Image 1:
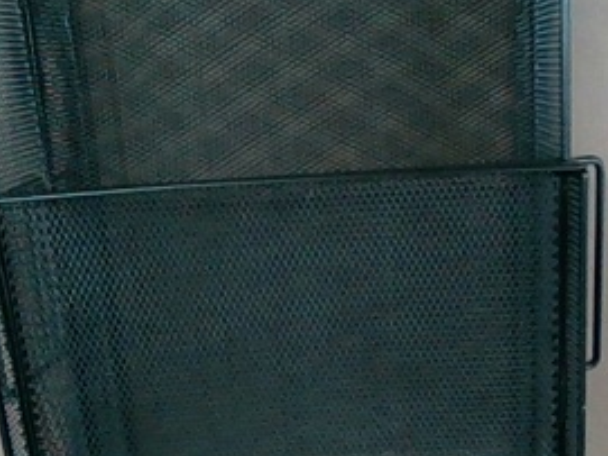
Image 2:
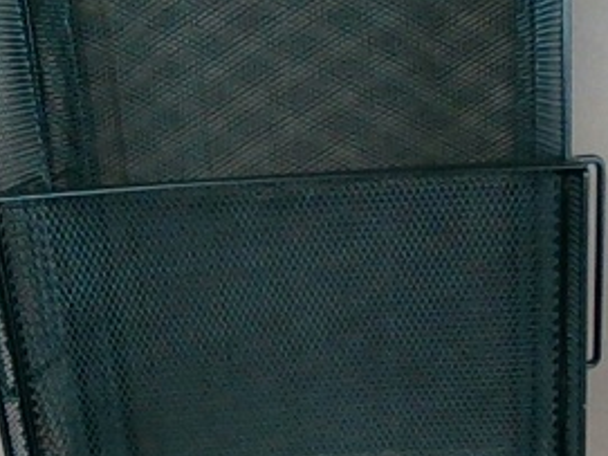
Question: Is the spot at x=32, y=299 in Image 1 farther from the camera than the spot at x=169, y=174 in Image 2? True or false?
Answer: False.

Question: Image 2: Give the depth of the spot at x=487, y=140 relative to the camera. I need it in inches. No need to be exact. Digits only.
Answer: 19

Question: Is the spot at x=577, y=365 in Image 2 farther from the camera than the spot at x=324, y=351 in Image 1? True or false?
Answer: False.

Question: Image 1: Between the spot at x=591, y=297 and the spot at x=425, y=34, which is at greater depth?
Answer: spot at x=425, y=34

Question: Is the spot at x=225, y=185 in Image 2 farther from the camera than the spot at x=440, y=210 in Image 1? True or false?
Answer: False.

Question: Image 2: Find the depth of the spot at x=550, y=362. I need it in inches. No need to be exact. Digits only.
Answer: 15

